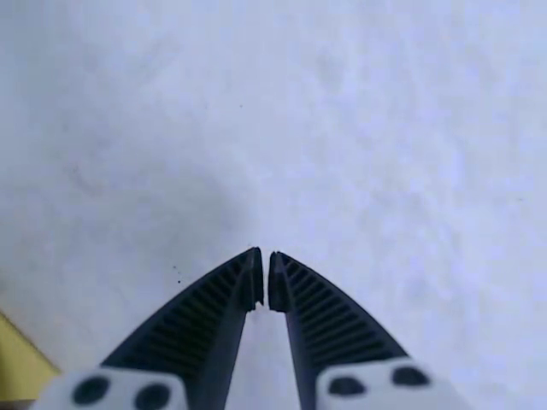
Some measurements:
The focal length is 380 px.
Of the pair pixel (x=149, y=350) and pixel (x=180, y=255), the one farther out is pixel (x=180, y=255).
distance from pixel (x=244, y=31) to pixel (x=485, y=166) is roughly 9.0 cm
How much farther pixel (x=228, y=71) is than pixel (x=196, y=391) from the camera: 5.0 cm.
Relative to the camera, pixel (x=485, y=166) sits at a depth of 12.9 cm.
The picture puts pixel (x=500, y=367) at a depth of 15.6 cm.
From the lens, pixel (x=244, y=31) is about 12.2 cm away.
